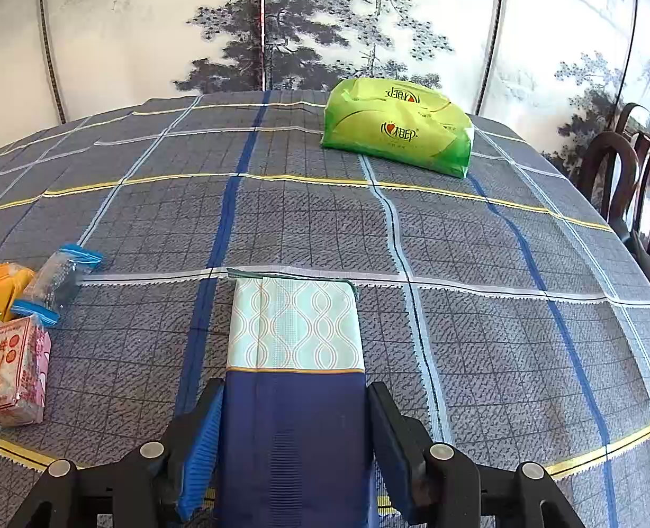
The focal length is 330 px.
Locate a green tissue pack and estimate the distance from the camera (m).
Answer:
[397,128], 0.256 m

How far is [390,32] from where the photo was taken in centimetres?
51.7

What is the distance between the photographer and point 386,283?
17.0cm

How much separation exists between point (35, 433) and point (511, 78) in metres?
0.935

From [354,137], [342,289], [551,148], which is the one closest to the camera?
[342,289]

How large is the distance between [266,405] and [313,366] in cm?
2.3

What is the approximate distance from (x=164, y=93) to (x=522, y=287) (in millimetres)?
687

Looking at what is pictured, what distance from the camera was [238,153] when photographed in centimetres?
27.2

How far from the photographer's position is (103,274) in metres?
0.158

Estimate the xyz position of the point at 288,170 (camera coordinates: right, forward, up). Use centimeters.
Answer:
(-2.8, 25.2, 7.5)

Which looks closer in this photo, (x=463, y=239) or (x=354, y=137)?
(x=463, y=239)

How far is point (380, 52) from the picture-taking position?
0.547m

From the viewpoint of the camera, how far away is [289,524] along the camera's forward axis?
7.4 centimetres

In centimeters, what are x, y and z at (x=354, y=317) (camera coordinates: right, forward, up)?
(1.2, 13.4, -2.2)

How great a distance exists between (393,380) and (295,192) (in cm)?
14.8

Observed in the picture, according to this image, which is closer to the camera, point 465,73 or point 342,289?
point 342,289

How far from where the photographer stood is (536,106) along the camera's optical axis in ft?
2.106

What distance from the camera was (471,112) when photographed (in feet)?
2.189
